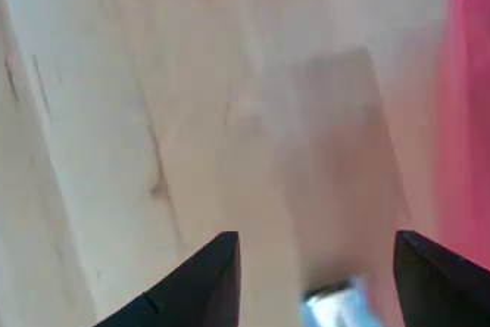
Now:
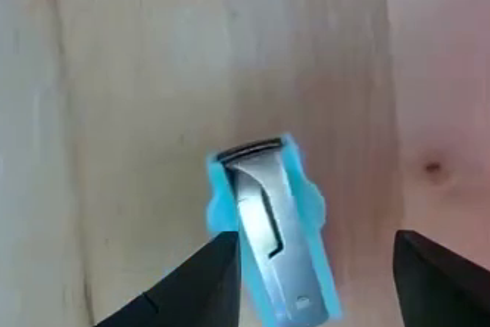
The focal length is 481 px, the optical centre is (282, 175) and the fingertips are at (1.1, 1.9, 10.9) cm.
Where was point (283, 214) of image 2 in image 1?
out of view
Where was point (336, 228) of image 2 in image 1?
out of view
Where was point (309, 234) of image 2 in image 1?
out of view
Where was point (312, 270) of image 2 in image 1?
out of view
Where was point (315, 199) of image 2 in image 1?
[372, 323]
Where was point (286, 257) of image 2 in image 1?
out of view
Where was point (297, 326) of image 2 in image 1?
out of view
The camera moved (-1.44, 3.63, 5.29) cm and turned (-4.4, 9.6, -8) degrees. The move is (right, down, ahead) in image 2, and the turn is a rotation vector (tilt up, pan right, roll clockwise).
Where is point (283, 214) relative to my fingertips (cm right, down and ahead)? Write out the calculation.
Match in image 1: out of view, so can't triangulate
Depth: about 12.5 cm
Right of the camera = (x - centre x) * depth / focal length = (283 - 282) * 12.5 / 481 = 0.0 cm
Down from the camera = (y - centre y) * depth / focal length = (214 - 175) * 12.5 / 481 = 1.0 cm
Offset = (right, down, depth) - fingertips = (0.0, 1.0, 12.5) - (1.1, 1.9, 10.9) = (-1.1, -0.9, 1.6) cm
Between the fingers? no
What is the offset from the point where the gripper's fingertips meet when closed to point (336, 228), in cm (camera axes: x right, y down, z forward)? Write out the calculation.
Match in image 1: out of view, so can't triangulate
Depth: about 14.4 cm
Right of the camera = (x - centre x) * depth / focal length = (336 - 282) * 14.4 / 481 = 1.6 cm
Down from the camera = (y - centre y) * depth / focal length = (228 - 175) * 14.4 / 481 = 1.6 cm
Offset = (right, down, depth) - fingertips = (1.6, 1.6, 14.4) - (1.1, 1.9, 10.9) = (0.5, -0.3, 3.5) cm
Between the fingers? no
